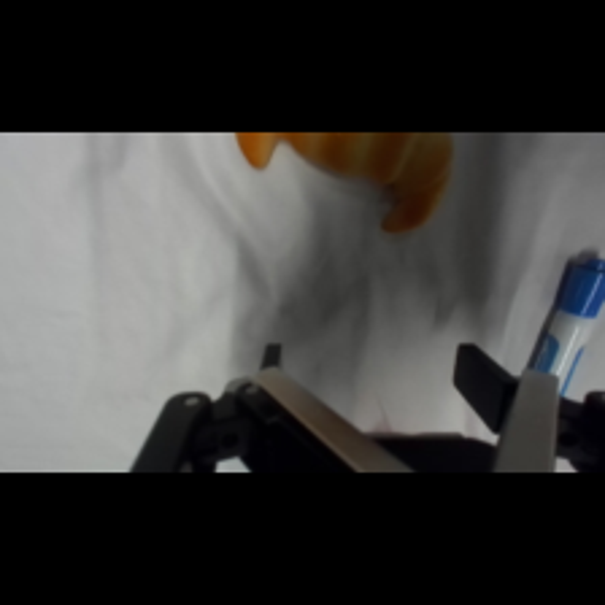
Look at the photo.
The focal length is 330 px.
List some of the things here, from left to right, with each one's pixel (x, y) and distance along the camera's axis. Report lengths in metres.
orange croissant: [417, 166]; 0.154 m
blue and white marker: [579, 303]; 0.177 m

